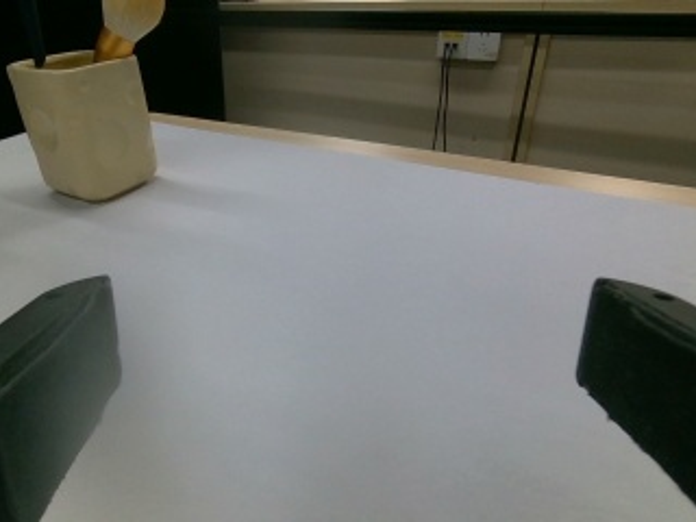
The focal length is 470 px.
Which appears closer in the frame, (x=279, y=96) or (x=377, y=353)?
(x=377, y=353)

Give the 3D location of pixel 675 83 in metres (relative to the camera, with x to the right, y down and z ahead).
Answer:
(0.829, -0.452, 1.281)

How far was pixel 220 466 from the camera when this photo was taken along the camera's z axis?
0.593ft

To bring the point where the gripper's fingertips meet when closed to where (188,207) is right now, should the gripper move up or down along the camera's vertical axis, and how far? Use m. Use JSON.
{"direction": "up", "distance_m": 0.050}

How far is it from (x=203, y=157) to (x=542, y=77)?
120.6 centimetres

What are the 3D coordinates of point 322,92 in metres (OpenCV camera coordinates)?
(-0.088, -0.573, 1.605)

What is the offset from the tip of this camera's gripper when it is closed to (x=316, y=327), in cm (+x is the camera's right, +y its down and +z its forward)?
(-1.5, 2.9, 14.0)

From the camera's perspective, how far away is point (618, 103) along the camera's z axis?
4.419 ft

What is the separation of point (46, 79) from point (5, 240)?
123 mm

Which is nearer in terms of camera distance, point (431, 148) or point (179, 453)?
point (179, 453)

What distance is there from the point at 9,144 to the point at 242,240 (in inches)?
15.77

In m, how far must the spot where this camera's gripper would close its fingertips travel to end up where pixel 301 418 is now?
0.110

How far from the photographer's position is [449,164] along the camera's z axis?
1.680 ft

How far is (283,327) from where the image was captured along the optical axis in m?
0.252

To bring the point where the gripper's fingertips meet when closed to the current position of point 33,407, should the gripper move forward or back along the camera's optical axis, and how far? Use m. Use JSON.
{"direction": "back", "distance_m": 0.054}

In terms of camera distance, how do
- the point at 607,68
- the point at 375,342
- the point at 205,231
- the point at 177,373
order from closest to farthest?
the point at 177,373, the point at 375,342, the point at 205,231, the point at 607,68

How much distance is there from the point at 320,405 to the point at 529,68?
1408 millimetres

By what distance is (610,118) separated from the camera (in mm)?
1371

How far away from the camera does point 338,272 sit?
29.8cm

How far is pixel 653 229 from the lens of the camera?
1.142 ft

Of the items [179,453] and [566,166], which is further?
[566,166]

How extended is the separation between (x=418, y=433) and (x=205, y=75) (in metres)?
1.314

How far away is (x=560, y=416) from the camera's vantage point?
20.7 cm

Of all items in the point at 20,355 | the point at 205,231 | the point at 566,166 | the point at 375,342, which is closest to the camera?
the point at 20,355

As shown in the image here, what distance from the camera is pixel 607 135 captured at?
4.572 feet

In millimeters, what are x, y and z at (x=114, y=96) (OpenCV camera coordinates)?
(-186, -131, 359)

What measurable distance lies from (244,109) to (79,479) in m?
1.727
